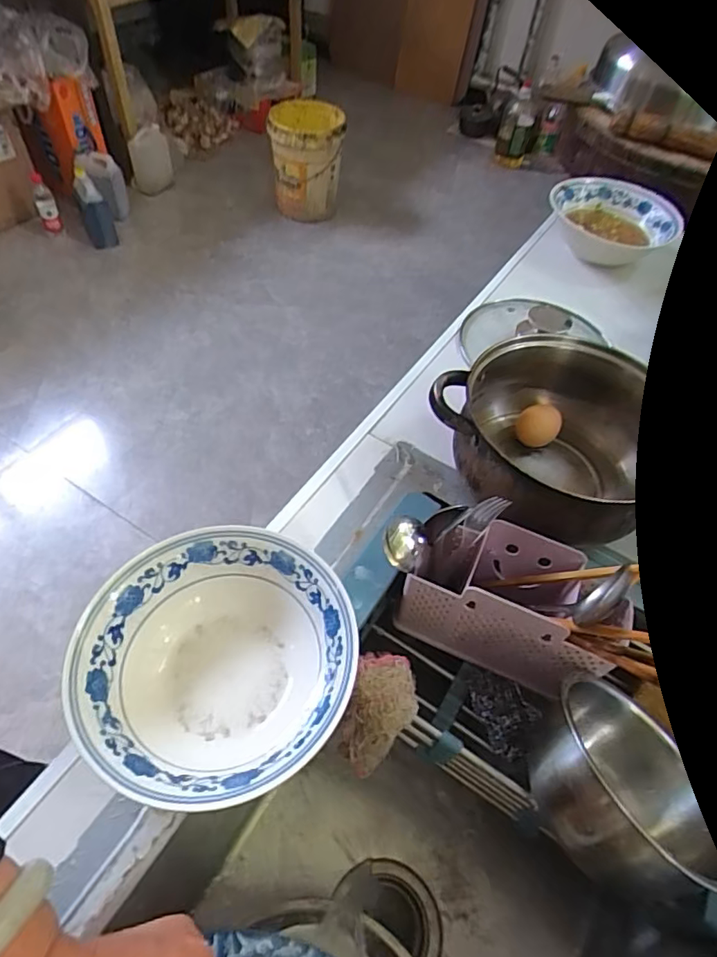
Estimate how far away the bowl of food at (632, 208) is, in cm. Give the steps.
Edges: (555, 215), (682, 215)
Real span ~ 20.1 cm
Span in pixels = 682 - 555 = 127 px
Focal length ~ 550 px
Distance from the camera = focal length * real span / span in pixels = 550 * 20.1 / 127 = 87.0 cm
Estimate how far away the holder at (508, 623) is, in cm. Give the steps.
Edges: (405, 576), (613, 668)
Real span ~ 20.9 cm
Span in pixels = sqrt((613 - 405)**2 + (668 - 576)**2) = 227 px
Distance from the camera = focal length * real span / span in pixels = 550 * 20.9 / 227 = 50.6 cm
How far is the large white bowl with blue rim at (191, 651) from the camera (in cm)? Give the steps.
Edges: (62, 668), (356, 668)
Real span ~ 22.1 cm
Span in pixels = 356 - 62 = 294 px
Distance from the camera = focal length * real span / span in pixels = 550 * 22.1 / 294 = 41.3 cm
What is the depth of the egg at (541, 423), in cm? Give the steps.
Edges: (514, 425), (562, 425)
Real span ~ 5.3 cm
Span in pixels = 562 - 514 = 48 px
Distance from the camera = focal length * real span / span in pixels = 550 * 5.3 / 48 = 60.7 cm
